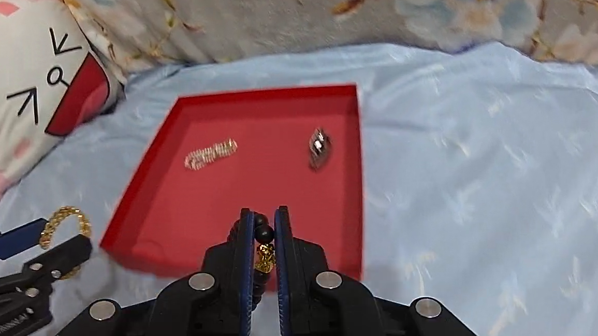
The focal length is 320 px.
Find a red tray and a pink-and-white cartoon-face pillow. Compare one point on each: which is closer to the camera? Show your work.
Red tray: at (175, 211), depth ≈ 34.9 cm
Pink-and-white cartoon-face pillow: at (17, 75), depth ≈ 43.8 cm
Compare the depths: 34.9 < 43.8
Closer to the camera: red tray
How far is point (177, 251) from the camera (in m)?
0.308
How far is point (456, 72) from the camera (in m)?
0.363
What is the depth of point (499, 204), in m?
0.252
